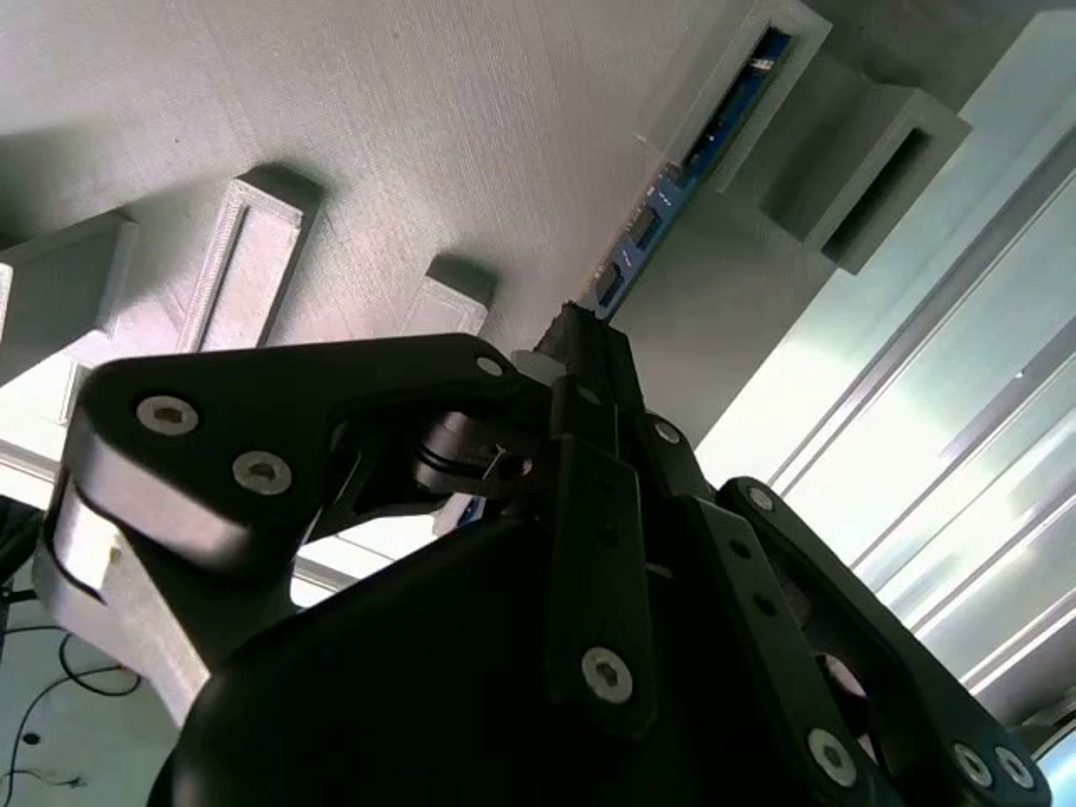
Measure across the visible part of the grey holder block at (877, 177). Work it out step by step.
Physical size ≈ 2.3 cm
Edge pixels: (830, 140), (911, 204)
Apparent size = √((911 - 830)² + (204 - 140)²) = 103 px
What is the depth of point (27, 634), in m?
1.287
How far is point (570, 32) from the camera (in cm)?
14.2
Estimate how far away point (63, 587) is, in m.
0.080
